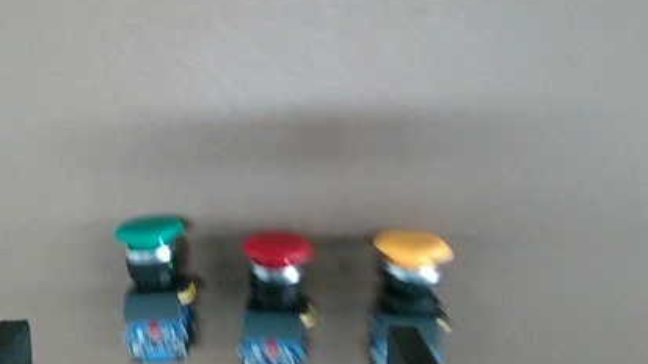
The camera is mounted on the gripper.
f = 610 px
Operator: How far ahead, along the approach direction, is the green button at pixel x=141, y=234 from the gripper fingers in cm? Leave out the unit.
Robot: 17.3
Operator: Is the robot's tool lined up with the red-capped button at pixel x=273, y=250, allowing 2 centimetres of error? Answer yes or no.
Robot: No
Operator: What distance is the yellow-orange-capped button at pixel x=410, y=250 from the camera at in cm? Leave out the unit.
Robot: 32.9
